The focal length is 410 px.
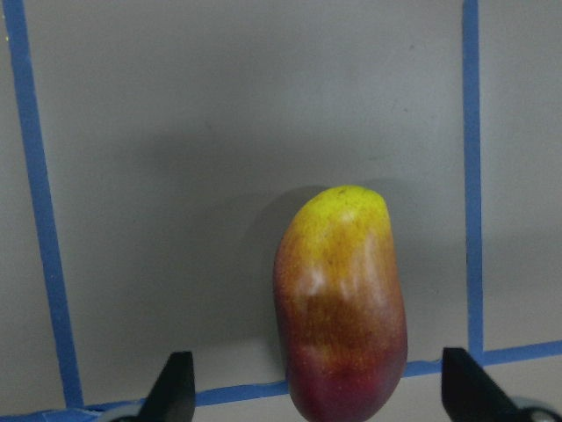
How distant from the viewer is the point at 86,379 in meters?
0.222

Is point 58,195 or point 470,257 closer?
point 58,195

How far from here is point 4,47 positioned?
0.197 metres

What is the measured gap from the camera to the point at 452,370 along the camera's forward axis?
13.5cm

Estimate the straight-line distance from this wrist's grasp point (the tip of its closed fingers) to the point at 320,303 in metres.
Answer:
0.026

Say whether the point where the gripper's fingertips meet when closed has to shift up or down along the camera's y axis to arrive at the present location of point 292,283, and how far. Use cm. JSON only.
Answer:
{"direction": "up", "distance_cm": 2.5}

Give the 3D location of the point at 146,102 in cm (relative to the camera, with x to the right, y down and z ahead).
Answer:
(-7.0, -5.6, 20.8)

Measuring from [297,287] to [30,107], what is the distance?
15.8cm

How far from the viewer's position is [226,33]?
0.682 feet

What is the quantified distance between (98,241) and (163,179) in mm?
47

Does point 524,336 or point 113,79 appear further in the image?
point 524,336

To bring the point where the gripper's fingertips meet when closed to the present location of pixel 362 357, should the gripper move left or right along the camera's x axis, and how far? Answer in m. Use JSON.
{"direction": "right", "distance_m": 0.022}

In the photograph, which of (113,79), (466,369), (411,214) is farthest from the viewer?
(411,214)

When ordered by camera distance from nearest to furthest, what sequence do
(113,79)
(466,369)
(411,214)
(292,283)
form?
(466,369)
(292,283)
(113,79)
(411,214)

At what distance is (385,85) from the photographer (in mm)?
219

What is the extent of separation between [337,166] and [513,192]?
0.343ft

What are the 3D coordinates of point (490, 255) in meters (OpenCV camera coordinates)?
(0.121, 0.025, 0.238)

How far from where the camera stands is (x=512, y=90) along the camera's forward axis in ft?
0.742

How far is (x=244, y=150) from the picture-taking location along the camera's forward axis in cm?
21.6

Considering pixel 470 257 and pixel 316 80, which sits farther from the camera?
pixel 470 257

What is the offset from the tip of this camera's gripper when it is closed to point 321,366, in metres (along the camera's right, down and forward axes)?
(0.005, 0.011, 0.021)

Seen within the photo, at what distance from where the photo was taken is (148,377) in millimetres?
226

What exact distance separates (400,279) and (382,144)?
7.7 centimetres

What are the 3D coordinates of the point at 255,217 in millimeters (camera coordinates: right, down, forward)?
(-15, 3, 221)

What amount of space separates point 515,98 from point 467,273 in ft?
0.337

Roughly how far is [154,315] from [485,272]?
0.625 feet

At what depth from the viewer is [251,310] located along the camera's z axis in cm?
22.7
